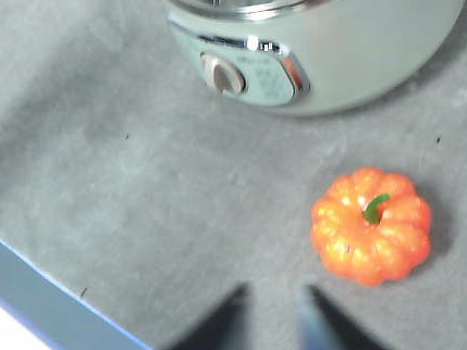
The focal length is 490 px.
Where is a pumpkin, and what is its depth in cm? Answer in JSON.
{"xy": [371, 225], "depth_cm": 32.8}
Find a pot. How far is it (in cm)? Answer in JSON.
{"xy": [355, 38], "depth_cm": 33.3}
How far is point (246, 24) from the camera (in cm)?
32.2
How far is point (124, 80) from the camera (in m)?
0.536
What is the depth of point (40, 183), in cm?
51.4
